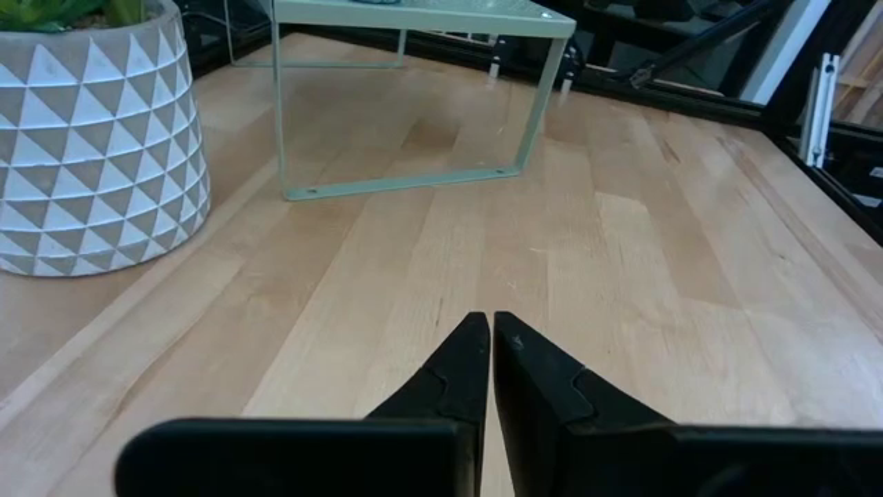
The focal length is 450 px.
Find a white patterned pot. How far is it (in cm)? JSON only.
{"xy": [95, 152], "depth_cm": 20.9}
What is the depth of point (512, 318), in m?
0.102
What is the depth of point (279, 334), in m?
0.235
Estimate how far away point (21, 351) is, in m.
0.204
